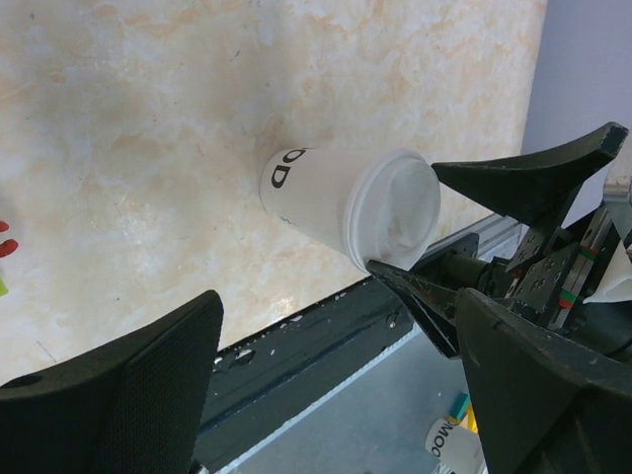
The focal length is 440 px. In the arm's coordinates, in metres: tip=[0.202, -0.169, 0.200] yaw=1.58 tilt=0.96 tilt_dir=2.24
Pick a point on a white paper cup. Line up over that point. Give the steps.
White paper cup: pixel (357, 196)
Spot straight below the gripper: (109, 205)
Offset right in the picture ≈ 0.106 m
Offset up in the picture ≈ 0.004 m
Picture right, in the arm's axes = (cos(yaw), sin(yaw)) = (cos(1.58), sin(1.58)) = (-0.009, 1.000)
Picture up, in the arm's axes = (-sin(yaw), cos(yaw)) = (-1.000, -0.009)
Move = offset right × picture right + offset up × picture up = 0.106 × (-0.009, 1.000) + 0.004 × (-1.000, -0.009) = (-0.005, 0.106) m
Goal = tip + move = (0.202, -0.169) + (-0.005, 0.106) = (0.197, -0.063) m
Distance to move = √((-0.005)² + 0.106²) = 0.106 m
Lined up before the move (within 0.02 m)? 0.106 ≥ 0.02, so no
